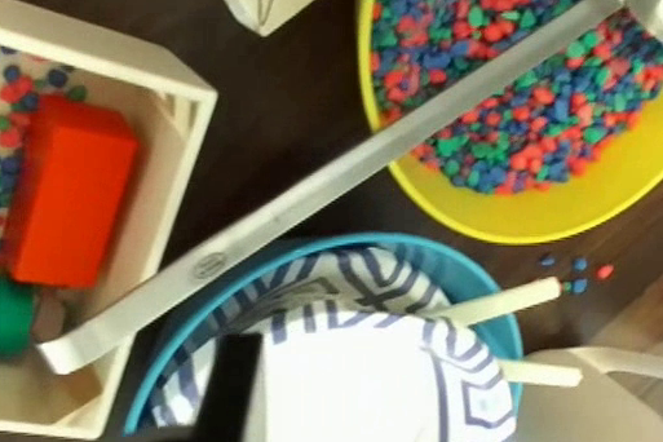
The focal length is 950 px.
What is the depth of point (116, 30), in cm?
34.0
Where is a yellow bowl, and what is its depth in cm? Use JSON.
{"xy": [604, 207], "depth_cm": 39.2}
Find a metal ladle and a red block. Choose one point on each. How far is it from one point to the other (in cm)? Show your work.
Metal ladle: at (334, 176), depth ≈ 31.9 cm
Red block: at (71, 191), depth ≈ 32.2 cm
Gap in the image plane ≈ 8.9 cm
Depth gap = 32.2 − 31.9 = 0.3 cm
Distance = √(gap in the image plane² + depth gap²) = √(8.9² + 0.3²) = 8.9 cm
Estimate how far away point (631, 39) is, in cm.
38.9
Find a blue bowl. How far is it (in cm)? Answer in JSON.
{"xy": [469, 275], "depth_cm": 37.8}
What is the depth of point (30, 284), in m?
0.349
